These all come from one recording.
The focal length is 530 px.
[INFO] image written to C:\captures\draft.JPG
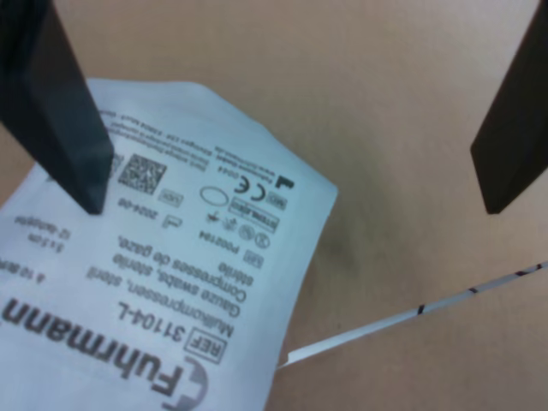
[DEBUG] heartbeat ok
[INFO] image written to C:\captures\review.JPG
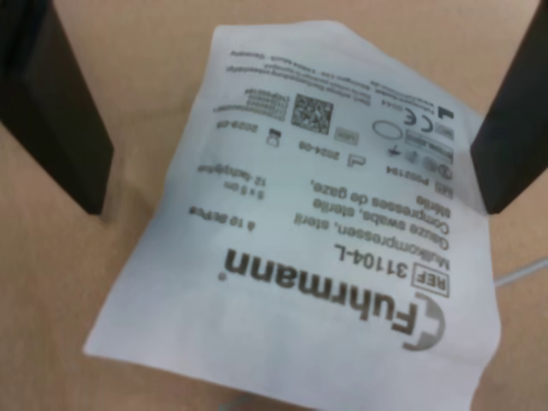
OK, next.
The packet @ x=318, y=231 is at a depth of 98 mm.
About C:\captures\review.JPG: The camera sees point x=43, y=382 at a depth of 104 mm.
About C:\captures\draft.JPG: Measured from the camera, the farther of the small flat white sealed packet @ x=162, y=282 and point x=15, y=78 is the small flat white sealed packet @ x=162, y=282.
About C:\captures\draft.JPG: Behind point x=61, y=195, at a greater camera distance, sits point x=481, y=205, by 63 mm.
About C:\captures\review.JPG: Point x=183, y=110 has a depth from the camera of 143 mm.
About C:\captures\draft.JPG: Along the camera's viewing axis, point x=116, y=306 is 104 mm out.
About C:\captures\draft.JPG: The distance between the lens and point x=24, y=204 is 117 mm.
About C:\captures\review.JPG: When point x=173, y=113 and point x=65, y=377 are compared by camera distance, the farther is point x=173, y=113.
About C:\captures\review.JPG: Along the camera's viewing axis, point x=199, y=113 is 117 mm out.
